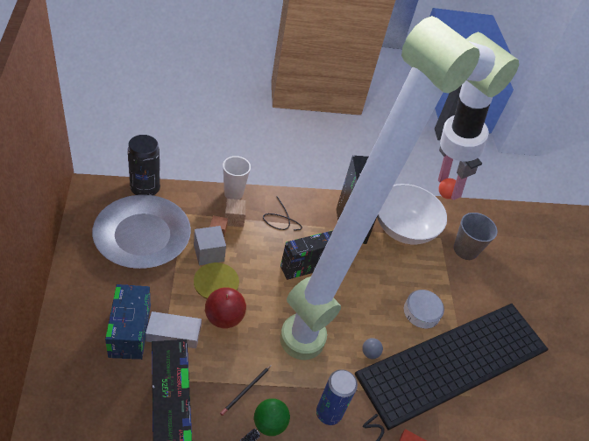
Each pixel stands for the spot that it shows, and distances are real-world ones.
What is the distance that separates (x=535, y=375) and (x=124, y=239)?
3.099 ft

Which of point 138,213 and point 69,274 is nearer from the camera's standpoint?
point 69,274

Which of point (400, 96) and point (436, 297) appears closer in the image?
point (400, 96)

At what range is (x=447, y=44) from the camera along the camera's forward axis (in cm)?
81.6

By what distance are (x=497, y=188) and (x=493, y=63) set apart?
1793 millimetres

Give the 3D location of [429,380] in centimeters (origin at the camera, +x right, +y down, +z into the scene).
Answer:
(27.7, 32.7, 127.7)

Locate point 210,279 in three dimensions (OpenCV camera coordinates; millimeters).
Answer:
(-181, 128, 1373)

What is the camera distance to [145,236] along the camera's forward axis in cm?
142.2

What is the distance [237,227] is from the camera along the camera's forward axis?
1481 mm

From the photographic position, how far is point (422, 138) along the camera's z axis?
2.790 meters

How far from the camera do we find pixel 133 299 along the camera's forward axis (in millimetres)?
1235

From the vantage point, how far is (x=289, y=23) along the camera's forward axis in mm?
2445

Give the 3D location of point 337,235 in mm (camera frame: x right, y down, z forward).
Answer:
(74, 26, 1065)

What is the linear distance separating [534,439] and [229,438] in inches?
23.94

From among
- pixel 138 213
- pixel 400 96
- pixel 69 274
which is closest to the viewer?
pixel 400 96

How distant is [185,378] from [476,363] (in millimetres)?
624

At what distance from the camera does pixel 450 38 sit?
81.9 centimetres

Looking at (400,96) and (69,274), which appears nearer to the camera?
(400,96)

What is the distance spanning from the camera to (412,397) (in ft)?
4.089

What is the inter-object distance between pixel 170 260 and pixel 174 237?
0.238ft

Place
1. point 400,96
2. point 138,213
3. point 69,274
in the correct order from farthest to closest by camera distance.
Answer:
1. point 138,213
2. point 69,274
3. point 400,96

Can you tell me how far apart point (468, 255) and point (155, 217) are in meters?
0.747

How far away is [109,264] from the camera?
136.6cm
